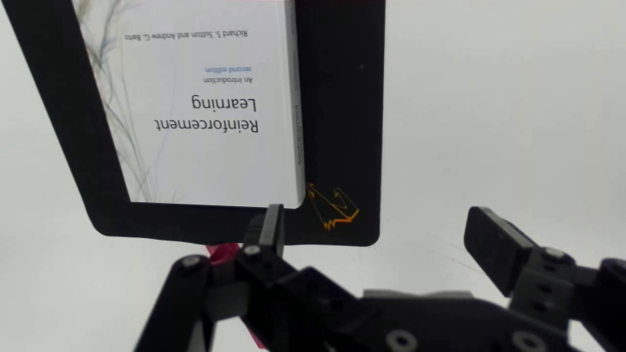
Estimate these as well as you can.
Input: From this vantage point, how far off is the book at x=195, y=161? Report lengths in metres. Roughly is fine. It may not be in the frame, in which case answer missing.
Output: Roughly 0.33 m.
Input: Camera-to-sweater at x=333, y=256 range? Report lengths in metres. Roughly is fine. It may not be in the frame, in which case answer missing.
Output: missing
